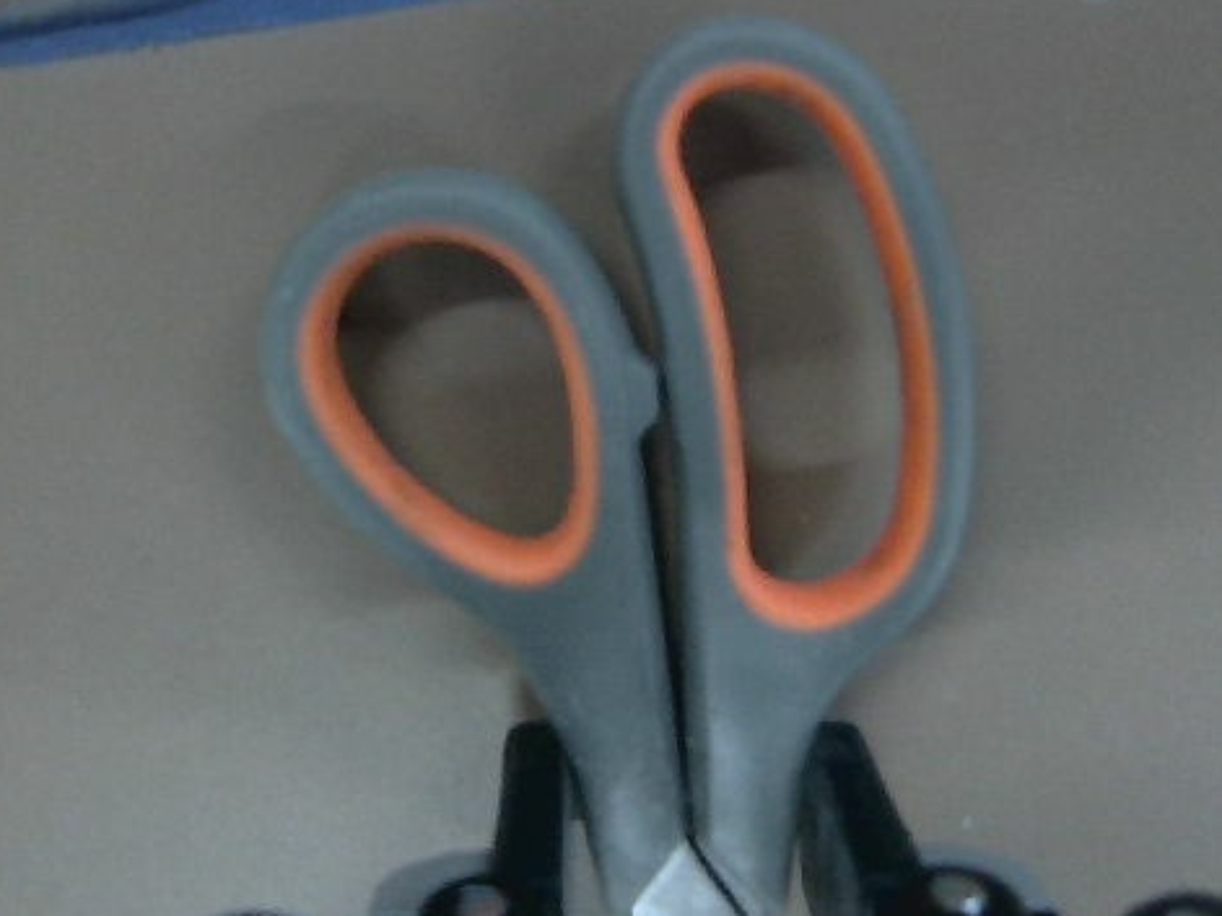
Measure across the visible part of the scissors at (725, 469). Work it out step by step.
Actual span ~ 6.7 cm
Edges: (488, 625), (964, 313)
Apparent span = sqrt((964 - 488)**2 + (625 - 313)**2) = 569 px
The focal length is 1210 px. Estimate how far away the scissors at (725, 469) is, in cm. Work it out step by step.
Distance from the camera = focal length * actual span / apparent span = 1210 * 6.7 / 569 = 14.2 cm
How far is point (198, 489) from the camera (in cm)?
14.3
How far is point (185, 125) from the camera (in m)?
0.136
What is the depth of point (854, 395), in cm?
14.6
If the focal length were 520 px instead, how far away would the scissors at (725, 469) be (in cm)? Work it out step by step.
Distance from the camera = focal length * actual span / apparent span = 520 * 6.7 / 569 = 6.1 cm
